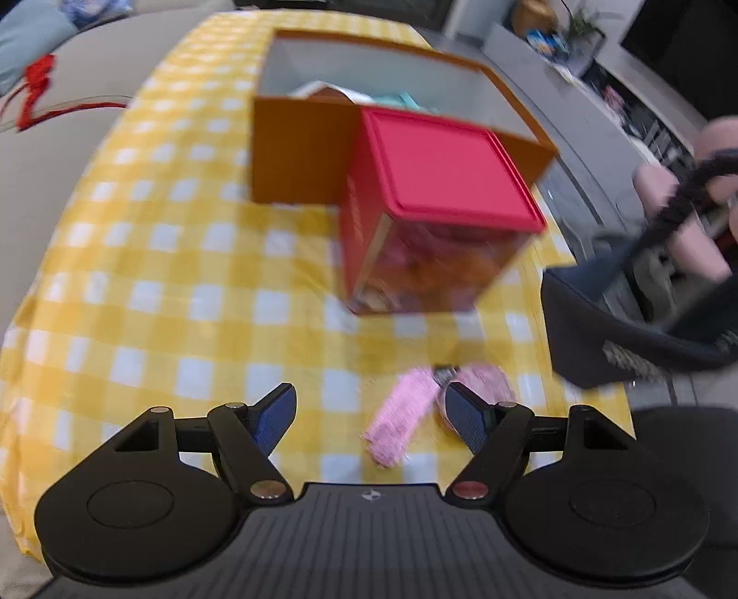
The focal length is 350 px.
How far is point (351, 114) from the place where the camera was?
232 millimetres

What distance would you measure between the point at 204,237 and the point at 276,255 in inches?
2.74

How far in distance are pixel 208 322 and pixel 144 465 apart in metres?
0.201

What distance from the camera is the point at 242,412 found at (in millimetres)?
99

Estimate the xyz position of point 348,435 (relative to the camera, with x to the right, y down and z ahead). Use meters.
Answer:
(-0.014, 0.089, 0.228)

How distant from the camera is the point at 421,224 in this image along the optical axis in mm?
188

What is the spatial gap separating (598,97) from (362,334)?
2091mm

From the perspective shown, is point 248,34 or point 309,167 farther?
point 248,34

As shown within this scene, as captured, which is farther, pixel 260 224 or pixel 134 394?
pixel 260 224

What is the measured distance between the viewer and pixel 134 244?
0.256 m

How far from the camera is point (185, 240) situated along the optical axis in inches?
10.65

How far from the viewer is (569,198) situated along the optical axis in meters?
1.185

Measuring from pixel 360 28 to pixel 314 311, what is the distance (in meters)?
0.796

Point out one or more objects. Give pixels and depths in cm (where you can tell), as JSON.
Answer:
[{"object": "red ribbon", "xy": [35, 87]}, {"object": "open orange box", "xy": [300, 152], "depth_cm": 25.9}, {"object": "yellow checked cloth", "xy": [152, 295], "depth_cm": 24.0}, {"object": "pink embroidered pouch", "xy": [485, 378], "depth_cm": 24.7}, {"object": "dark navy headband", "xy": [618, 318]}, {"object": "pink tassel", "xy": [401, 426], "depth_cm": 23.6}]

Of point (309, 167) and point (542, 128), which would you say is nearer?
point (309, 167)

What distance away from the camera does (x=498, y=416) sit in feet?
0.325

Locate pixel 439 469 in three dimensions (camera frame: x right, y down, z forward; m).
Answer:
(0.051, 0.118, 0.229)

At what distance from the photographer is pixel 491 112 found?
38.3cm
